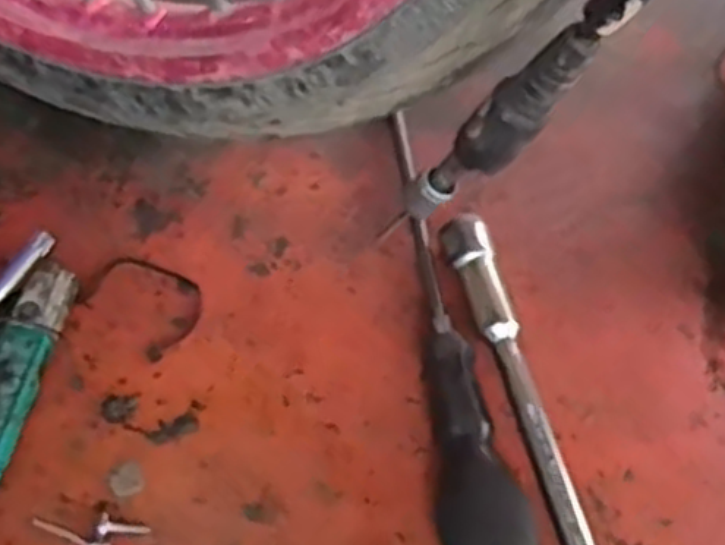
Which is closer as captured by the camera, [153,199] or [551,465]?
[551,465]

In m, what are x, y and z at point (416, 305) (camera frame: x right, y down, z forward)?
(0.024, 0.015, 0.456)

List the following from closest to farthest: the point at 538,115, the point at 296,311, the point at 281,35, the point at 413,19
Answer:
the point at 538,115, the point at 413,19, the point at 281,35, the point at 296,311

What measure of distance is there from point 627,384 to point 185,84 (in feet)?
0.769

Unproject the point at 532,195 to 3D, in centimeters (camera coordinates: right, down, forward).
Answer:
(8.3, -3.8, 49.5)

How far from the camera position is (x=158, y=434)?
1.367 ft

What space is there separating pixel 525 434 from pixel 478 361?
1.63 inches

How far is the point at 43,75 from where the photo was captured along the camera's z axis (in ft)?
1.574

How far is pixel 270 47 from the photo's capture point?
1.327ft

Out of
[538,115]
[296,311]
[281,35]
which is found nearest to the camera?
[538,115]

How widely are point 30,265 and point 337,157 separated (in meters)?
0.161

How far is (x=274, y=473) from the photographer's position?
411 mm

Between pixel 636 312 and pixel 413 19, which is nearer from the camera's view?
pixel 413 19

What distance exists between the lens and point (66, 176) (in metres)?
0.487

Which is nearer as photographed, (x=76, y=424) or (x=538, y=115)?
(x=538, y=115)

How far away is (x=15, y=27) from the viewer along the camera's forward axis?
0.470 m

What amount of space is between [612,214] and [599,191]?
0.014m

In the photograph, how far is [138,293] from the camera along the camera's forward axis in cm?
45.2

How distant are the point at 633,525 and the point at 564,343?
0.276 feet

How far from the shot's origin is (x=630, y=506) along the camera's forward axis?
0.413 metres

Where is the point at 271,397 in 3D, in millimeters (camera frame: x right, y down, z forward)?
(-39, 54, 430)

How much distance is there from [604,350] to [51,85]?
289 mm

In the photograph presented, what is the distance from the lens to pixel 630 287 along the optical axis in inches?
18.54
